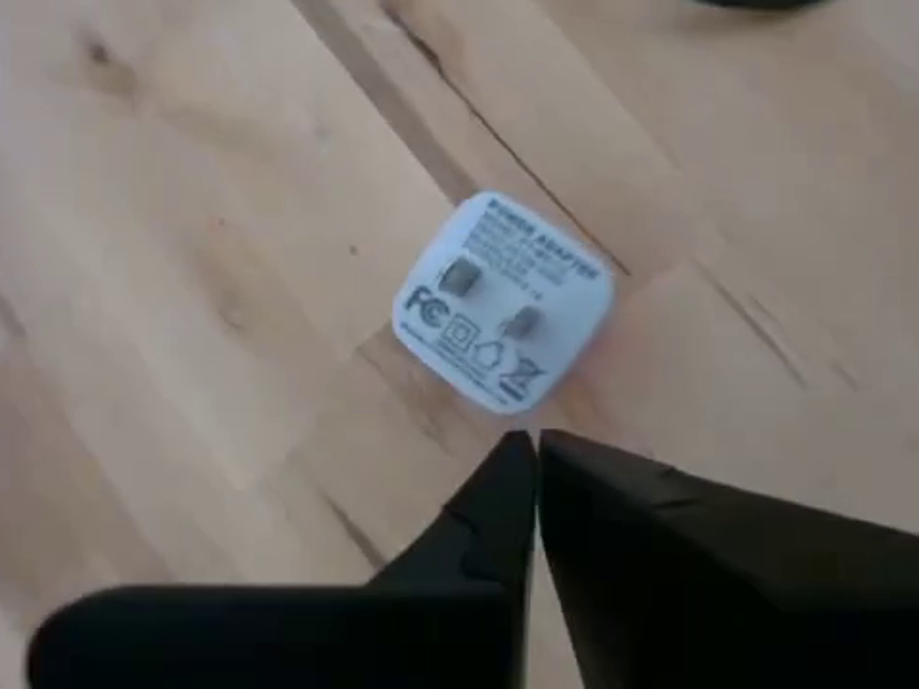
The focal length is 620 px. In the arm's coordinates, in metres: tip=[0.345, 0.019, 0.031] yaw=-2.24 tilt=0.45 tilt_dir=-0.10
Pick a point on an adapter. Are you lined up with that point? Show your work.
Adapter: pixel (506, 326)
Going straight down, the gripper lands at: (556, 431)
Offset right in the picture ≈ -0.012 m
Offset up in the picture ≈ 0.025 m
Picture right, in the arm's axes = (cos(yaw), sin(yaw)) = (cos(-2.24), sin(-2.24)) = (-0.620, -0.784)
Picture up, in the arm's axes = (-sin(yaw), cos(yaw)) = (0.784, -0.620)
Move = offset right * picture right + offset up * picture up = -0.012 * (-0.620, -0.784) + 0.025 * (0.784, -0.620) = (0.027, -0.006) m
Goal = tip + move = (0.345, 0.019) + (0.027, -0.006) = (0.372, 0.013) m
Distance to move = sqrt(0.027^2 + (-0.006)^2) = 0.028 m
Lined up (within 0.02 m)? 0.028 >= 0.02, so no
